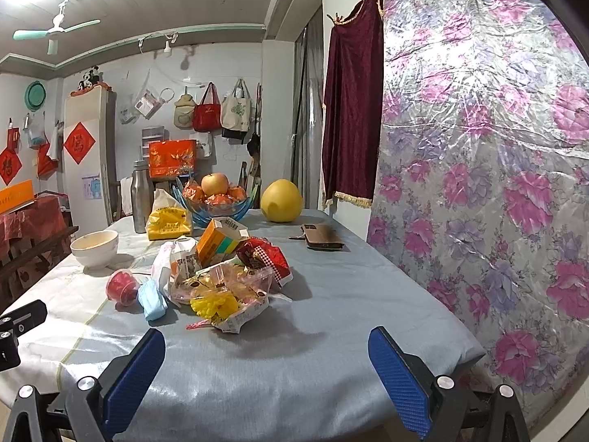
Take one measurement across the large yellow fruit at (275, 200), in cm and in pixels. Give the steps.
Actual size ≈ 12.6 cm
Edges: (261, 200), (302, 200)
Size in pixels = 302 − 261 = 41 px
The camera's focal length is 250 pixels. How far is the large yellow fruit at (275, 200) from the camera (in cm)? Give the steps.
Distance = focal length × actual size / size in pixels = 250 × 12.6 / 41 = 76.8 cm
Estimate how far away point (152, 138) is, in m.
2.173
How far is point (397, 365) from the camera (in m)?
0.082
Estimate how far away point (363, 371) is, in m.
0.244
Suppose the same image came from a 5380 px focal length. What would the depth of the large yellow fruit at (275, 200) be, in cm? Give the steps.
Distance = focal length × actual size / size in pixels = 5380 × 12.6 / 41 = 1653.4 cm
